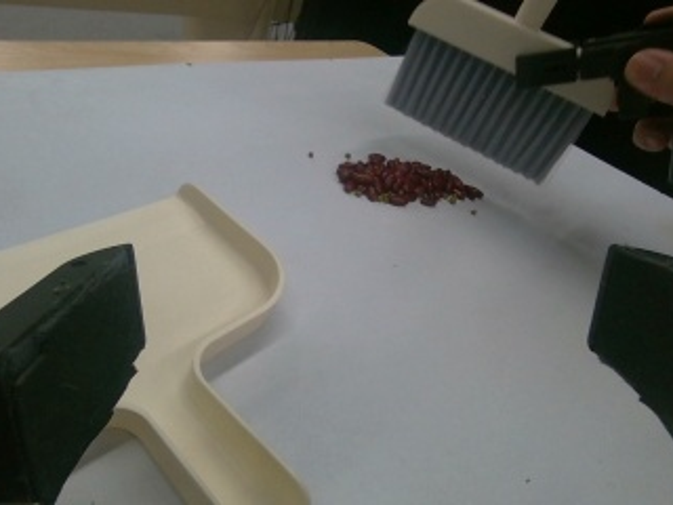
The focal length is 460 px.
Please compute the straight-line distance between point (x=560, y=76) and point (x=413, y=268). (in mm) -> I'd say 172 mm.
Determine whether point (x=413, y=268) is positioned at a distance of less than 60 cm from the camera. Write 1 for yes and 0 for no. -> 1
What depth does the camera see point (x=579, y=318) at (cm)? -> 30.5 cm from the camera.
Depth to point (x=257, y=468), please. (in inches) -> It's about 6.3 in away.
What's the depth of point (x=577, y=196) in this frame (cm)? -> Around 46.9 cm.
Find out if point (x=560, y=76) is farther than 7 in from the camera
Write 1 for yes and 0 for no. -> 1
